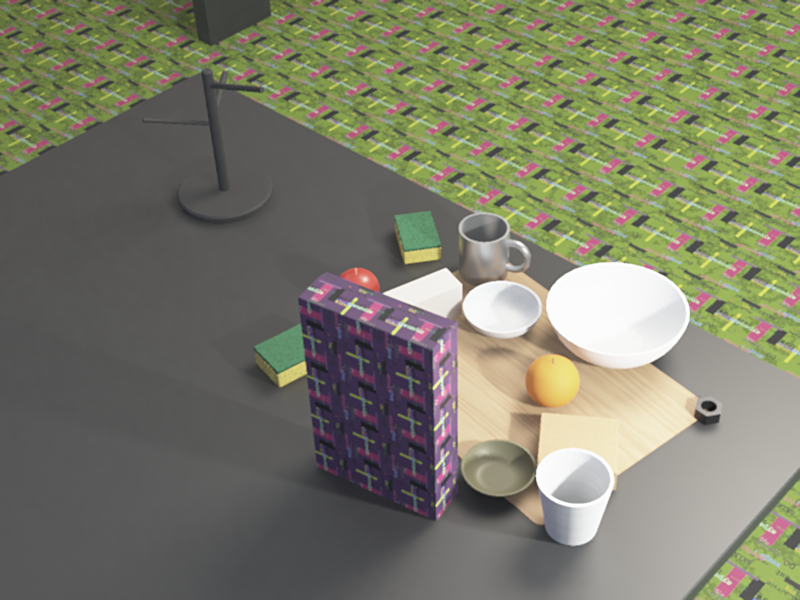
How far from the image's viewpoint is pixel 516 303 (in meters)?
1.767

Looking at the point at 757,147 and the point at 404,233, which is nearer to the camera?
the point at 404,233

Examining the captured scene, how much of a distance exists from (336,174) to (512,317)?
1.475ft

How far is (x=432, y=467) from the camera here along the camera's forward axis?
1.431m

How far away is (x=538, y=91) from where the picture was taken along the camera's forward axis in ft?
12.902

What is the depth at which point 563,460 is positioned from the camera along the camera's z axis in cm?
146.0

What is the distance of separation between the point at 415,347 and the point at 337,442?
239mm

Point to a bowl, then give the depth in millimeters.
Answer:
(617, 314), 1744 millimeters

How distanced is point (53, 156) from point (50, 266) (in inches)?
11.77

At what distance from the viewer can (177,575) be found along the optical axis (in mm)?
1444

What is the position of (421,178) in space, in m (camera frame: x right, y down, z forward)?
(0.062, -0.349, 3.598)

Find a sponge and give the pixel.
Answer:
(417,237)

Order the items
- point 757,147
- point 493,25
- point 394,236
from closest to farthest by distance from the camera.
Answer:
1. point 394,236
2. point 757,147
3. point 493,25

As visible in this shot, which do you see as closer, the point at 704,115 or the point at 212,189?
the point at 212,189

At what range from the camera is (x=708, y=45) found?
4.114 m

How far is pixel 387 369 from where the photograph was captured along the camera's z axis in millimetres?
1369

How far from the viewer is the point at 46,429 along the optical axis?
5.335ft

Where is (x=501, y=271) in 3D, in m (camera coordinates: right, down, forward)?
(0.146, -0.041, 1.803)

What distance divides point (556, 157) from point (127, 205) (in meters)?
1.905
